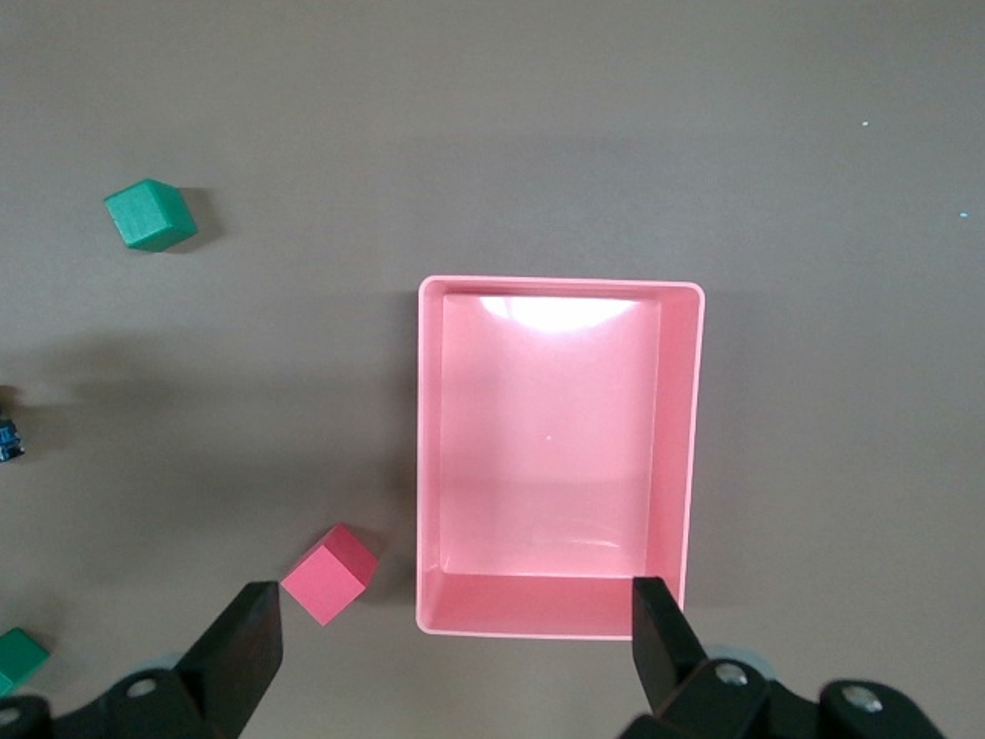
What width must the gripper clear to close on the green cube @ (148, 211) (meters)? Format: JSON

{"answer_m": 0.064}

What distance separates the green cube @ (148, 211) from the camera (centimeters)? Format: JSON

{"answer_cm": 54.5}

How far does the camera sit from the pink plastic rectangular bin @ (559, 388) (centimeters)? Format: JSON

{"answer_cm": 60.4}

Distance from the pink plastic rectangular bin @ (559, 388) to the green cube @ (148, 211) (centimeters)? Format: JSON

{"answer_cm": 42.3}

